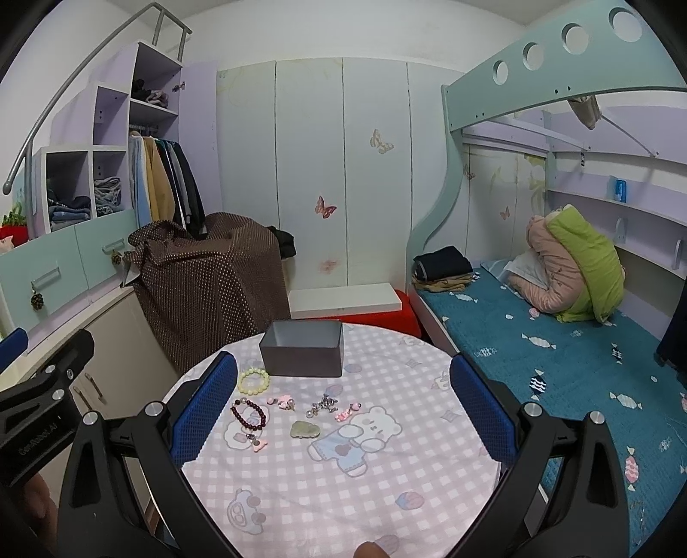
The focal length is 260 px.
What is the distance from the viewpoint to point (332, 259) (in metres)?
1.62

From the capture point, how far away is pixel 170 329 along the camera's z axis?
91.3 centimetres

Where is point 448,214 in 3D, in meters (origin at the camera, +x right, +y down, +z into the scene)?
(0.654, -0.407, 1.525)

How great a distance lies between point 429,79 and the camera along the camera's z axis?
1232 mm

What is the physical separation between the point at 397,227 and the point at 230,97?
1.32 meters

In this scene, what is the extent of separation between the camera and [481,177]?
4.780ft

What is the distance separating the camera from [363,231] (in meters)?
1.57

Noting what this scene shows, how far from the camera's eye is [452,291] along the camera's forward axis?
54.22 inches

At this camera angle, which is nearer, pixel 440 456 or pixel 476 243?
pixel 440 456

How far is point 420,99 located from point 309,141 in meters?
0.73

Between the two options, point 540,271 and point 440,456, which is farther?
point 540,271

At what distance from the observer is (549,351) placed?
0.80 m

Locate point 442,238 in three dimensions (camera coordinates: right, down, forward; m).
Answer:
(0.625, -0.265, 1.585)

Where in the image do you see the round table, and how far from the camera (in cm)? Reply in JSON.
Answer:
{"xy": [326, 485], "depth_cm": 25.2}

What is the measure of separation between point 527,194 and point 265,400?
6.544 feet

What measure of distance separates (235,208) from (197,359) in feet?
3.00

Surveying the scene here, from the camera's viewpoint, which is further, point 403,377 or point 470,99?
point 470,99

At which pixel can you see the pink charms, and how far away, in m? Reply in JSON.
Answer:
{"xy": [281, 402], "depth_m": 0.389}

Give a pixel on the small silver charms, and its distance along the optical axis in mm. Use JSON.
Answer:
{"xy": [323, 404], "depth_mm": 388}

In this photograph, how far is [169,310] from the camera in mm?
868
